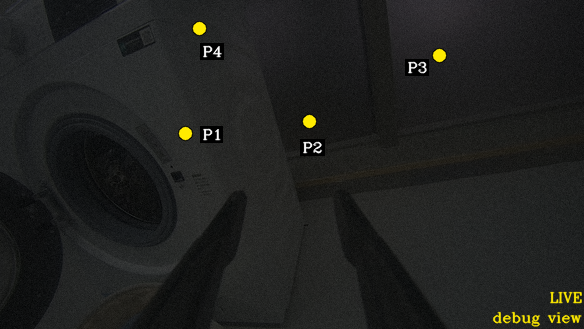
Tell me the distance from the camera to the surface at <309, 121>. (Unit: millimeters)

1363 mm

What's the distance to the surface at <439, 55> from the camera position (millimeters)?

1079 mm

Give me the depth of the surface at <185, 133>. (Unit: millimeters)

382 mm

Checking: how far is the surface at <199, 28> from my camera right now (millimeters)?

415 mm

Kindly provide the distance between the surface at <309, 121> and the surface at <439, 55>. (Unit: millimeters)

740 mm

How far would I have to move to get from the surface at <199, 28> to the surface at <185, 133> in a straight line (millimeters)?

206 mm

